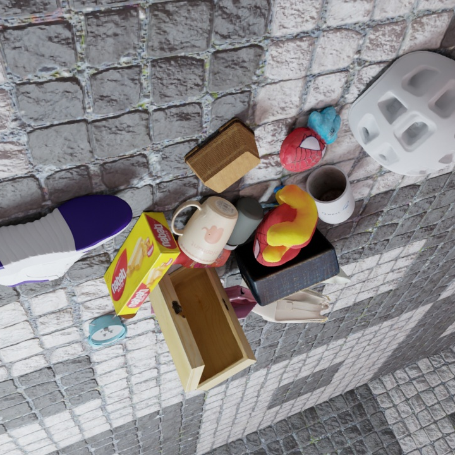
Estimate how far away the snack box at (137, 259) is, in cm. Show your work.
Edges: (167, 223), (113, 305)
Actual size ≈ 17.8 cm
Size in pixels = √((167 − 113)² + (305 − 223)²) = 98 px
Focal length ≈ 580 px
Distance = focal length × actual size ÷ size in pixels = 580 × 17.8 ÷ 98 = 105.3 cm
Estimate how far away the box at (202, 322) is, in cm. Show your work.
Edges: (174, 271), (223, 381)
Actual size ≈ 24.0 cm
Size in pixels = √((223 − 174)² + (381 − 271)²) = 120 px
Distance = focal length × actual size ÷ size in pixels = 580 × 24.0 ÷ 120 = 116.0 cm
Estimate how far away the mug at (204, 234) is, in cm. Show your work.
Edges: (209, 196), (209, 265)
Actual size ≈ 12.4 cm
Size in pixels = 265 − 196 = 69 px
Distance = focal length × actual size ÷ size in pixels = 580 × 12.4 ÷ 69 = 104.2 cm
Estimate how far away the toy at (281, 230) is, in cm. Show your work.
Edges: (305, 191), (265, 266)
Actual size ≈ 16.2 cm
Size in pixels = √((305 − 265)² + (266 − 191)²) = 85 px
Distance = focal length × actual size ÷ size in pixels = 580 × 16.2 ÷ 85 = 110.5 cm
